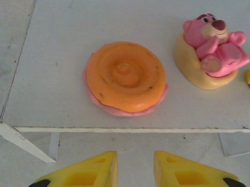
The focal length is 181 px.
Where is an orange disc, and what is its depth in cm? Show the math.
Position in the image: (125, 76)
Edge pixels: (85, 86), (165, 72)
Apparent span = √((165 - 85)² + (86 - 72)²) = 81 px
Real span ≈ 5.8 cm
Distance from the camera = focal length × real span / apparent span = 181 × 5.8 / 81 = 13.0 cm
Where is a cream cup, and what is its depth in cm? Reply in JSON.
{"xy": [210, 55], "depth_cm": 13.5}
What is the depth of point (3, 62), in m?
0.295
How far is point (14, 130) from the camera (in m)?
0.108
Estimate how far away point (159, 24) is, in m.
0.181
